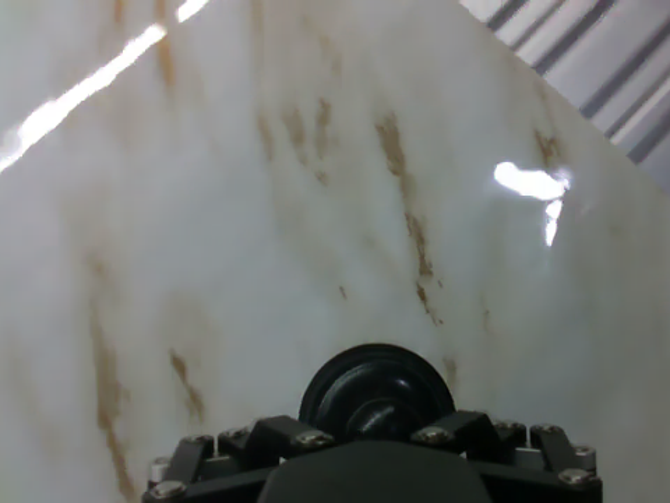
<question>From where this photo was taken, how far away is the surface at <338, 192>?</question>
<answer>About 38.1 cm.</answer>
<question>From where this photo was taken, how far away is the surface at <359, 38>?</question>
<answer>About 39.2 cm.</answer>
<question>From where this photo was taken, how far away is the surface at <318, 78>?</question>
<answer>About 39.0 cm.</answer>
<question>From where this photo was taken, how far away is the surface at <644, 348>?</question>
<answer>About 36.5 cm.</answer>
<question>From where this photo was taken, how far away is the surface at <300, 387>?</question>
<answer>About 36.8 cm.</answer>
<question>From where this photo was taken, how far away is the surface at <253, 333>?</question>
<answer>About 37.2 cm.</answer>
